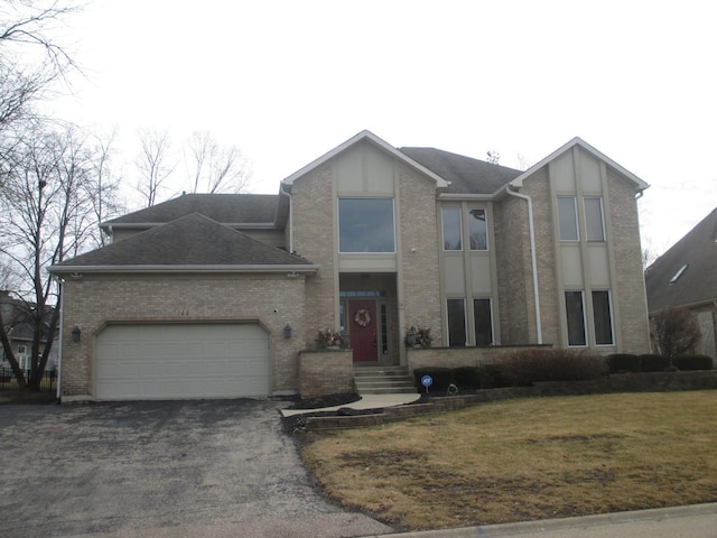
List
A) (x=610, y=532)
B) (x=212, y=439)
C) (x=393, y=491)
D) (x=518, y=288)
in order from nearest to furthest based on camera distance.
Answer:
(x=610, y=532) < (x=393, y=491) < (x=212, y=439) < (x=518, y=288)

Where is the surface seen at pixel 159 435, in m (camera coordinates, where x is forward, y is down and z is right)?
(12.01, 3.25, -3.88)

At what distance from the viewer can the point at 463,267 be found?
20609 millimetres

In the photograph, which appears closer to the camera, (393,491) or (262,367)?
(393,491)

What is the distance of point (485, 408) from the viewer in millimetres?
13414

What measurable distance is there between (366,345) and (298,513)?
13313 mm

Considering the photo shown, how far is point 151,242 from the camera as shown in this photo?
18062 millimetres

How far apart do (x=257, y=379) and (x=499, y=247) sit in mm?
9304

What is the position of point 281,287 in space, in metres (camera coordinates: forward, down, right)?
(17.50, 0.53, -2.18)

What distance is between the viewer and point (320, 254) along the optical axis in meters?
19.0

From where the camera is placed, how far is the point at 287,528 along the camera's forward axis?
21.7ft

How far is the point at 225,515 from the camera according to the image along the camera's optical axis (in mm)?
7191

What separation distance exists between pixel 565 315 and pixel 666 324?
3.72 meters

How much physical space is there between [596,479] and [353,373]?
32.4 feet

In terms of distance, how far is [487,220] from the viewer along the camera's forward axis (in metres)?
21.0

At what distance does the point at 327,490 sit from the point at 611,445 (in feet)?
14.9

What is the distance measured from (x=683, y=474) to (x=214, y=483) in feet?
20.5

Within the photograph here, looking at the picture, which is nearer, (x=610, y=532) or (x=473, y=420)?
(x=610, y=532)

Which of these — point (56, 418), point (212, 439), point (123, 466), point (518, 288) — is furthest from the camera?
point (518, 288)

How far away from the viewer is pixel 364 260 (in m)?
19.3

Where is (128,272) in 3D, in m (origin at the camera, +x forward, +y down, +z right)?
(16.94, 0.11, -6.34)

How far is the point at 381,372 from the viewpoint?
58.9ft

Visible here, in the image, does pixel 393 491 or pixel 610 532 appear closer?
pixel 610 532
